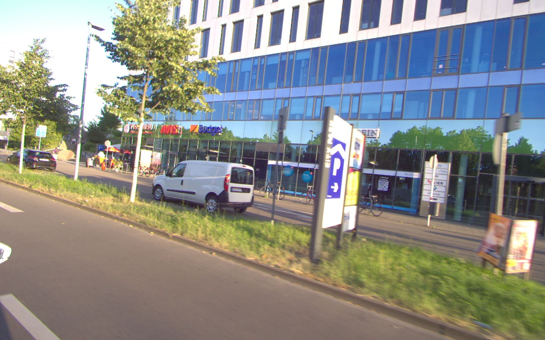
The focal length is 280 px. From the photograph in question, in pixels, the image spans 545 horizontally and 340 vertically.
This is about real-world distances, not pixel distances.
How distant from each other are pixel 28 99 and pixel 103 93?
9.21 meters

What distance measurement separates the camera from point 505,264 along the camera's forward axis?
4754 mm

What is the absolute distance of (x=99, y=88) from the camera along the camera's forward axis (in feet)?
33.7

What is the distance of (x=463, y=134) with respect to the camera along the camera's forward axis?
15.4 meters

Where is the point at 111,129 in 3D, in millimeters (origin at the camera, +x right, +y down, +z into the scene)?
(-38568, -11003, 66401)

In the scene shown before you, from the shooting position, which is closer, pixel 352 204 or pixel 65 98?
pixel 352 204

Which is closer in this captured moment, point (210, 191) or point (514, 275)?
point (514, 275)

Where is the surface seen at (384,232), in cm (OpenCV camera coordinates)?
(409, 197, 1037)

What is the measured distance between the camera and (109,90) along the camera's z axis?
10.3 m

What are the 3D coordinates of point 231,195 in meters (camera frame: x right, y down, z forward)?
(-1.50, 0.59, 9.91)

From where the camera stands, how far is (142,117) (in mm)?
9341

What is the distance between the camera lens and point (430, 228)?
12.6 m

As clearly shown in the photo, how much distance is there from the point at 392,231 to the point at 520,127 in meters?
6.56

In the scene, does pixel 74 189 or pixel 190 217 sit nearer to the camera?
pixel 190 217

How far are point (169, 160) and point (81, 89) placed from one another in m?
16.0

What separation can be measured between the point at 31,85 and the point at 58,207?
1162 centimetres

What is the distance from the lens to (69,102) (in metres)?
16.1

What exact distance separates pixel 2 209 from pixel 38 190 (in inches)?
142

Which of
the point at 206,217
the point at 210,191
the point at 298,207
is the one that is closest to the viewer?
the point at 206,217

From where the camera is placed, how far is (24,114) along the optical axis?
15478mm

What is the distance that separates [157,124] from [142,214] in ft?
81.5

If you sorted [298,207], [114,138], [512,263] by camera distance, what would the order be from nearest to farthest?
[512,263], [298,207], [114,138]

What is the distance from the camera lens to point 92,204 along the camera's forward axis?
27.8 ft
